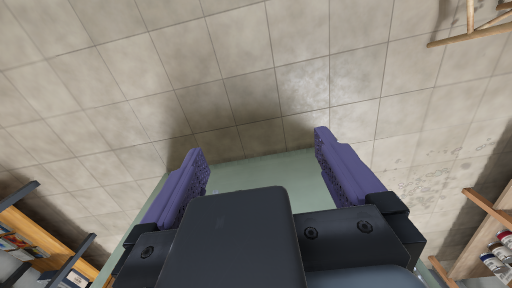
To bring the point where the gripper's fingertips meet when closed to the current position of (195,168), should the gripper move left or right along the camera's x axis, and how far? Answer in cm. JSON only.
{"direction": "left", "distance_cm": 4.6}

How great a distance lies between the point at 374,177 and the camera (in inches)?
3.56

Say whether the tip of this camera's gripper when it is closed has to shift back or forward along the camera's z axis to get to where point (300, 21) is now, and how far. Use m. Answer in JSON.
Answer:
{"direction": "forward", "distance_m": 0.758}

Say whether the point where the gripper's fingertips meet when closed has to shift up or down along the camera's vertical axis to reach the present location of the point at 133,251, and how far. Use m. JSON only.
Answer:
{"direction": "down", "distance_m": 0.035}

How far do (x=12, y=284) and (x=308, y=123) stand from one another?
2790 millimetres

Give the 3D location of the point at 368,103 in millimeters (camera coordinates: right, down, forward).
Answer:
(700, -252, 1135)

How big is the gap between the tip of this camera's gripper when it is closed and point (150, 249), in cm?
10.4

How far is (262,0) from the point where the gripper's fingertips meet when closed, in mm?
996

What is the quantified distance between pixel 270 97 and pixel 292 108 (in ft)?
0.519

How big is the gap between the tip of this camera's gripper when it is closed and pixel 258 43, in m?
0.971

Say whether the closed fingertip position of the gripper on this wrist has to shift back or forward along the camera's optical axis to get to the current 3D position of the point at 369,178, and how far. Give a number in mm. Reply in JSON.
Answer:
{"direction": "back", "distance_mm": 68}

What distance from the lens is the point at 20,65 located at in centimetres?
102.0

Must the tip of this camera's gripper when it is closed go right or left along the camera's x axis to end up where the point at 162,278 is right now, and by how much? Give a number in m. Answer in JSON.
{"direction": "left", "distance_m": 0.022}

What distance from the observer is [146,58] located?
100.2cm

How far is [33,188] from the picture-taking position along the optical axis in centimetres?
143.0

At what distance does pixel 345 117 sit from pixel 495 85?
2.826 ft

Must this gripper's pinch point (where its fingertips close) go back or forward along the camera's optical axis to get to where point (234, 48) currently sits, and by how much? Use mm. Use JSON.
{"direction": "forward", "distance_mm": 820}

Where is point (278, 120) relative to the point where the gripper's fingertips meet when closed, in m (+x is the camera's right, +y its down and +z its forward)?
(0.145, -0.160, 1.035)

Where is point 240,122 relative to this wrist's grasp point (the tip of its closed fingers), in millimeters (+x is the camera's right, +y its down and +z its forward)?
(-104, -148, 1042)

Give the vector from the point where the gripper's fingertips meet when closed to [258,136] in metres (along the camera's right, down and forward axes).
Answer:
(0.015, -0.058, 1.096)
